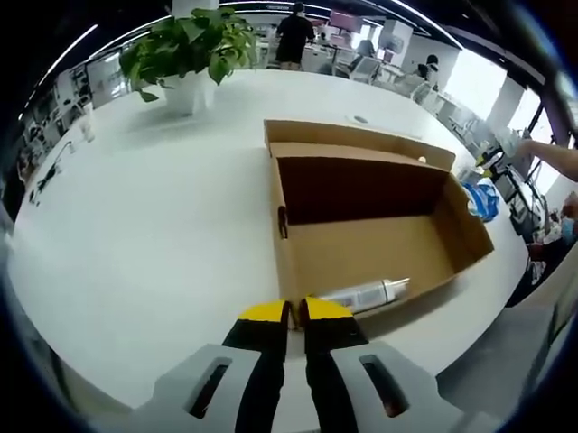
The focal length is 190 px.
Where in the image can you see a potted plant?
[186, 50]

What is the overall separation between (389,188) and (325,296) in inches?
6.46

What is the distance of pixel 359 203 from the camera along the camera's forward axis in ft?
0.826

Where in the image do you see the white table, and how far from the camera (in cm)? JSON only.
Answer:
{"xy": [135, 235], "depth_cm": 19.9}

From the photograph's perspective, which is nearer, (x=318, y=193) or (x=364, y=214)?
(x=318, y=193)

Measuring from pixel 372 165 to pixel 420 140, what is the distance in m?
0.481

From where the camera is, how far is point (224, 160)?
0.303 metres

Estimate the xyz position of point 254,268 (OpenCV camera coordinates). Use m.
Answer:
(-0.047, 0.060, 0.205)

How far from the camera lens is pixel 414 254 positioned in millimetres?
238

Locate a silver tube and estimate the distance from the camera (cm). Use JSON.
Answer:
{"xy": [366, 293], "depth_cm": 17.2}

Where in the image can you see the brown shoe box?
[470,225]

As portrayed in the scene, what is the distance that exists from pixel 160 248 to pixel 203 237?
0.211 ft

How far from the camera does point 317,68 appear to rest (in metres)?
2.276

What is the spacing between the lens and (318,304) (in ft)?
0.324

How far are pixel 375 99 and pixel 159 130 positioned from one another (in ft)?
2.665

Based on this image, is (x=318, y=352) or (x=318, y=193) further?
(x=318, y=193)

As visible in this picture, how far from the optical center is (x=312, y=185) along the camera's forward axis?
0.210 metres

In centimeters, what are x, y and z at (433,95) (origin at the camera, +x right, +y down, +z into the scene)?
(241.3, -209.1, 216.8)

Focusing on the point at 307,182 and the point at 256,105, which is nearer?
the point at 307,182

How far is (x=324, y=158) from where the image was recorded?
0.603 ft

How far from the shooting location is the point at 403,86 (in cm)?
261.0
